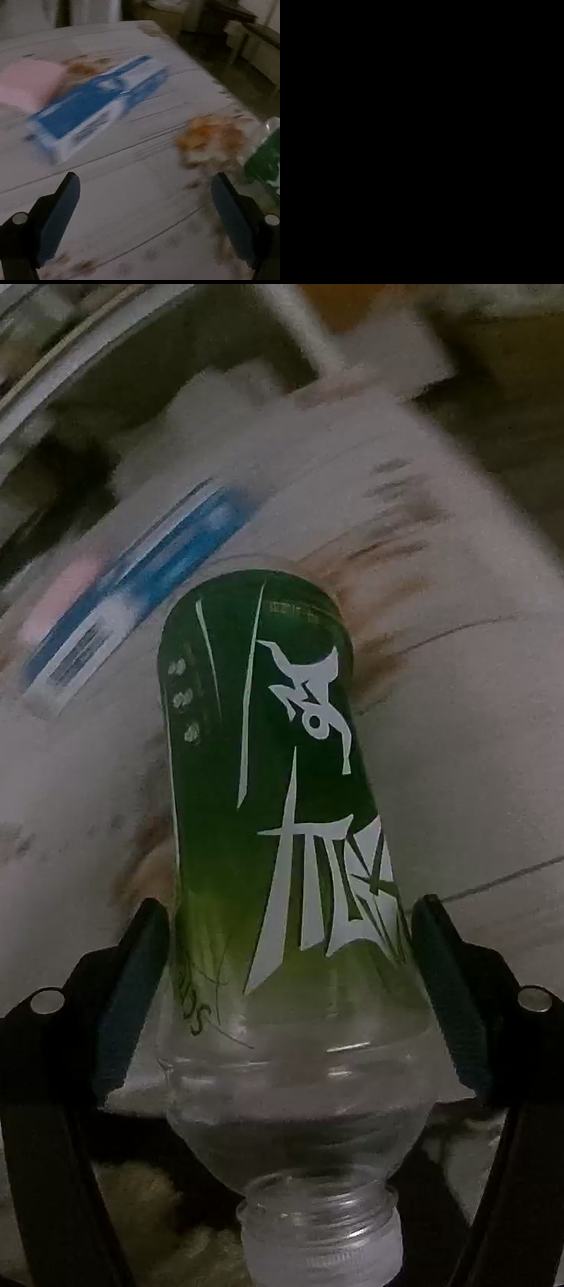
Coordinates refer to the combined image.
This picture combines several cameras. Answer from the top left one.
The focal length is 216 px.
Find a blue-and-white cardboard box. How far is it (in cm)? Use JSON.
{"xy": [94, 111], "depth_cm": 21.4}
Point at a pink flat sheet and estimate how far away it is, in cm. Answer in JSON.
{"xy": [25, 87], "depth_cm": 23.5}
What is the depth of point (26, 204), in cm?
16.2
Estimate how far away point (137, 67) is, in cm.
28.5
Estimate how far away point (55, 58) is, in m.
0.33
